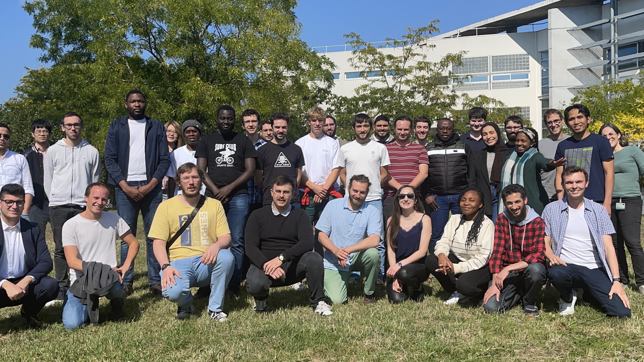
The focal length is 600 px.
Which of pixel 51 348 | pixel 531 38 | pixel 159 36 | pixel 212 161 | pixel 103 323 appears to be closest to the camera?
pixel 51 348

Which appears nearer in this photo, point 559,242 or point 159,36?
point 559,242

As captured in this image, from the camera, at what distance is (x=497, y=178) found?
7.71 meters

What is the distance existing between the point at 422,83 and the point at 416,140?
27.0 m

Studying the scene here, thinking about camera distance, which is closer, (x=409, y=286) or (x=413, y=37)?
(x=409, y=286)

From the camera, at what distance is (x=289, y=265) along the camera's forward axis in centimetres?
640

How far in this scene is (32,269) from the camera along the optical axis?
18.7 ft

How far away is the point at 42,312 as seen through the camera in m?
6.41

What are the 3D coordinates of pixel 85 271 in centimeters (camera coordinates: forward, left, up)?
(577, 229, -87)

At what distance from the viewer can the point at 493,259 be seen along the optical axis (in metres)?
6.19

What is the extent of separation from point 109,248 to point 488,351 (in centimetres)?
374

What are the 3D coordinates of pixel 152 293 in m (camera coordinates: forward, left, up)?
(7.39, 2.10, -1.39)

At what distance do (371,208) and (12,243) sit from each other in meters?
3.66

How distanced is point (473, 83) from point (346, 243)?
165 feet

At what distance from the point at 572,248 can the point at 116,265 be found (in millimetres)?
4629

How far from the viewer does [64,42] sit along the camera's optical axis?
33961mm

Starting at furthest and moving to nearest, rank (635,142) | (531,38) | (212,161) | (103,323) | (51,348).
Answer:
(531,38)
(635,142)
(212,161)
(103,323)
(51,348)

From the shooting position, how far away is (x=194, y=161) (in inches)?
311

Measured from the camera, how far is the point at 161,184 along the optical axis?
7.50 m

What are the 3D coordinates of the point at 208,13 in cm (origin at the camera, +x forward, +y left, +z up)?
(2243, 423, 624)

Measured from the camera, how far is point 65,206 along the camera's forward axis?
687 cm

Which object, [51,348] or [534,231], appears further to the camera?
[534,231]

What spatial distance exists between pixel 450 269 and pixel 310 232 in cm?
153
